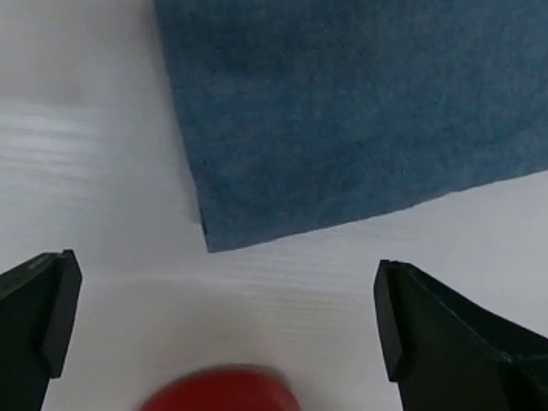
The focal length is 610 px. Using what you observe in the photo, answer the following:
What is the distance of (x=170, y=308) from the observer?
0.230 metres

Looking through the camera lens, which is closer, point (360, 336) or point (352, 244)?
point (352, 244)

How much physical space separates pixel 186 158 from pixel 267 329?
9.0 cm

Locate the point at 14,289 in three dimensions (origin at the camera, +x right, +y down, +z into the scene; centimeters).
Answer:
(-5.2, 1.7, 11.9)

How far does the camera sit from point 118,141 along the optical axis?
187 millimetres

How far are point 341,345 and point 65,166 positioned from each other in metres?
0.145

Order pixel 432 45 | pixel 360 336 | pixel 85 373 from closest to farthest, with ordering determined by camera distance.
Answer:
pixel 432 45
pixel 85 373
pixel 360 336

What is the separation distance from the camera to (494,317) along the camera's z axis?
0.105 meters

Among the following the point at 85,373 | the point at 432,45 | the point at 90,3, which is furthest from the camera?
the point at 85,373

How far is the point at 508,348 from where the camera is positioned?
0.299ft

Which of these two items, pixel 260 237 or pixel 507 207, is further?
pixel 507 207

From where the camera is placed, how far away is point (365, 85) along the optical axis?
193 mm

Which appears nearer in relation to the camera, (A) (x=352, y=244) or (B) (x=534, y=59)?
(B) (x=534, y=59)

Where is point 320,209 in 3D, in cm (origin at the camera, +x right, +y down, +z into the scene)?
(1.6, 0.1, 21.1)

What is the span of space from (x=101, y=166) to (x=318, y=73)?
0.243ft

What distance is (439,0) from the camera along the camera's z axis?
18.5 cm

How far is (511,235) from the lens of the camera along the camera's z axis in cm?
26.0

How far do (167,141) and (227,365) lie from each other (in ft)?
0.360

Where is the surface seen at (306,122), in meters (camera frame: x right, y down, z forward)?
(0.010, -0.026, 0.194)

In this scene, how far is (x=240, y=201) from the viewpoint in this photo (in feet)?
0.665

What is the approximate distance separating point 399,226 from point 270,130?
0.075 metres

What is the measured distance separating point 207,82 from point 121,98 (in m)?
0.026

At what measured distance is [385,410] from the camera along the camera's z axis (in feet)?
0.996
